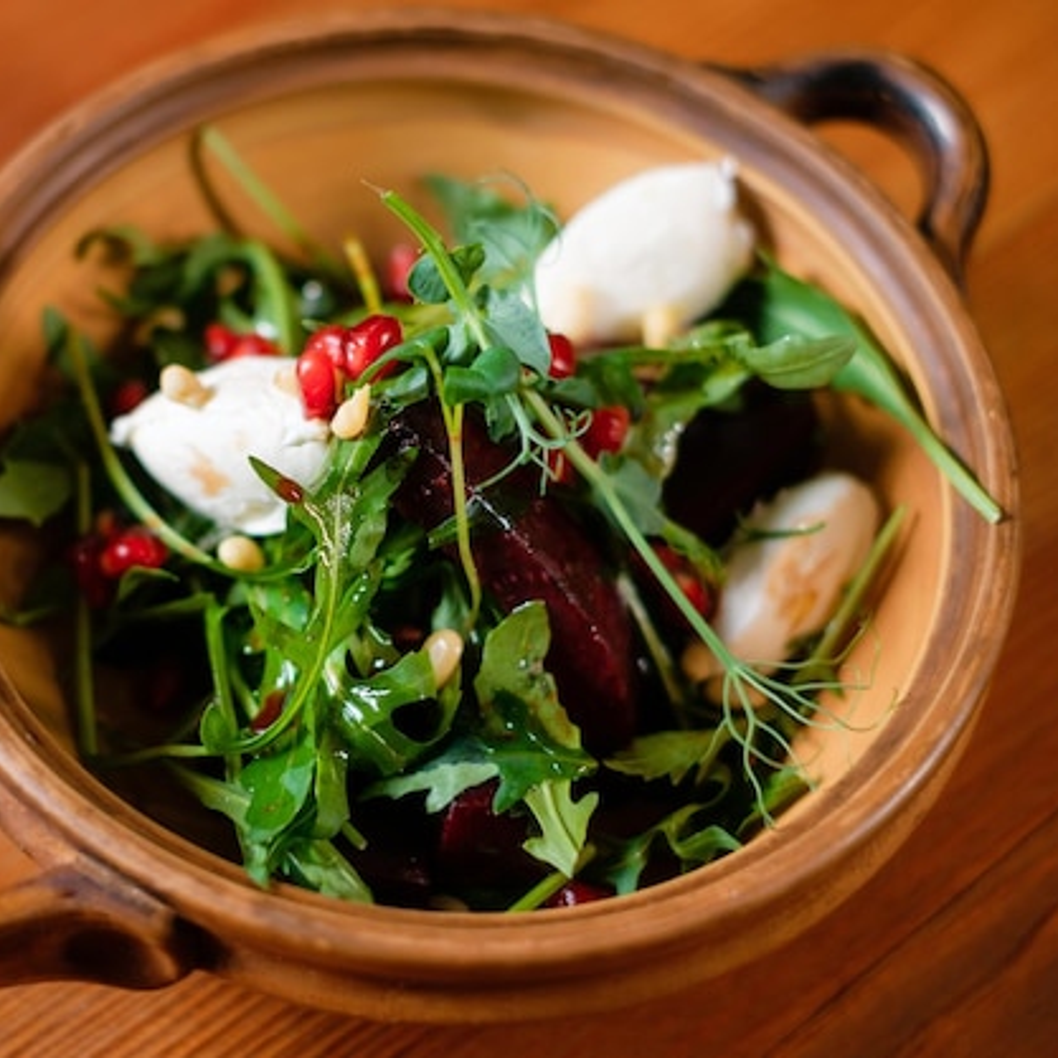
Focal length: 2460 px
Compare the depth of pixel (952, 815) and the salad. Which is farther? Format: JSON
Answer: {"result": "pixel (952, 815)"}
Compare the depth of pixel (1046, 183) and the soft white cheese at (229, 442). Which is farther? Format: JSON
Answer: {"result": "pixel (1046, 183)"}
Along the viewing direction, how far away is the green leaf at (863, 371) in centimeters? Format: JSON
Answer: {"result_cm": 42.0}
So is the roasted beet slice at (534, 569) further from the camera than 20 cm, would you say? Format: JSON
Answer: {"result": true}
How far off is pixel (125, 574) from whoever took this picture in centimeters? Format: JSON
Answer: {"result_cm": 41.2}
From where this photo was taken, how far away is pixel (376, 777) in centimeters? Format: JSON
Answer: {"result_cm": 39.4}
Pixel (376, 777) to the roasted beet slice at (534, 569), how far in centimeters? Format: JSON
Answer: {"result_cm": 4.2}
Estimate the true distance between the soft white cheese at (229, 442) and the salad at (460, 534). Use centimeters. Format: JSON
Answer: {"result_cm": 4.5}
